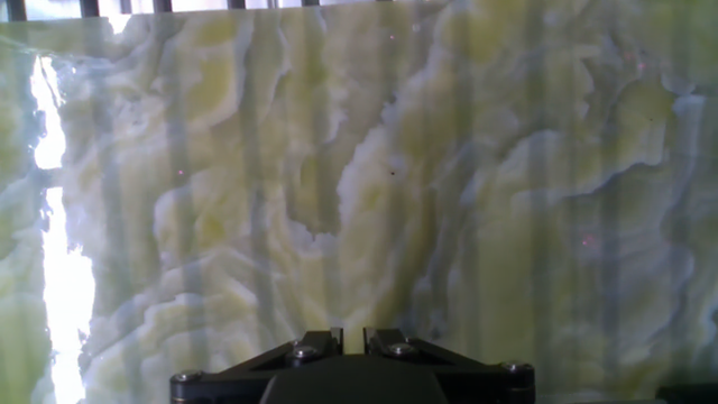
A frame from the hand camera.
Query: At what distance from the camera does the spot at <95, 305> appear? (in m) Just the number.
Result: 0.294
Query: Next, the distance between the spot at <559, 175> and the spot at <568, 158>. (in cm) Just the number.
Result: 1.0
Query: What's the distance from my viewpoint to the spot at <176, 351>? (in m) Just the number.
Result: 0.297
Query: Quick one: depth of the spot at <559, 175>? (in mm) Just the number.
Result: 286
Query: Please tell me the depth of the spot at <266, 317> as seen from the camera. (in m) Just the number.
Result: 0.295
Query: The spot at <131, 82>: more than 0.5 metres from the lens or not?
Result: No
